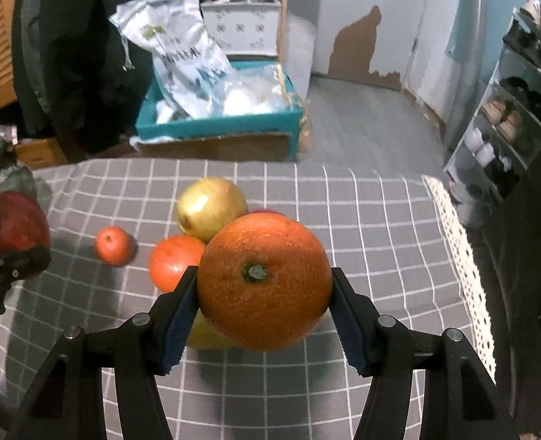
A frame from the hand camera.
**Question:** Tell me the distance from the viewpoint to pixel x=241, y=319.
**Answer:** 8.7cm.

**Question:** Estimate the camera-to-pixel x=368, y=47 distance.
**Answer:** 122.5cm.

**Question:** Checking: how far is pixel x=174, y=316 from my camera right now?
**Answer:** 7.6cm.

